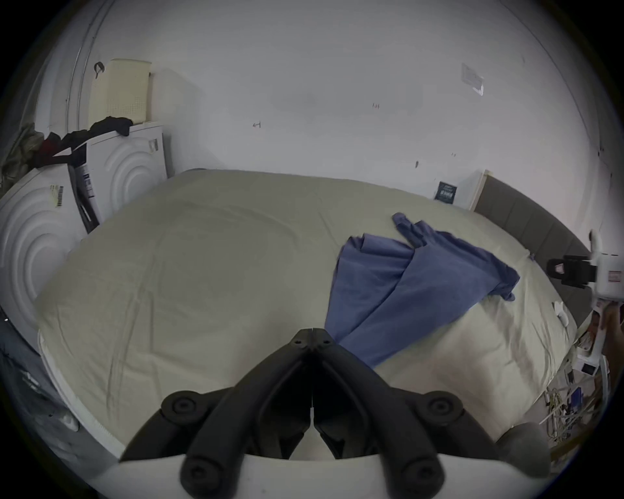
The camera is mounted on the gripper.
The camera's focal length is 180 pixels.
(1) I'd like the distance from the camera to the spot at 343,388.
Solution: 6.0 cm.
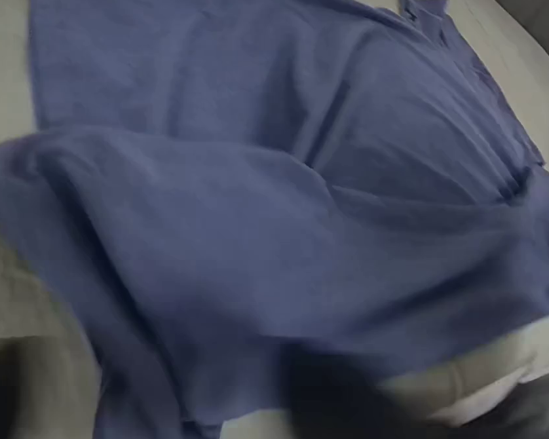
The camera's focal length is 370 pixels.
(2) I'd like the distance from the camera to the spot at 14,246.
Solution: 13.7 cm.
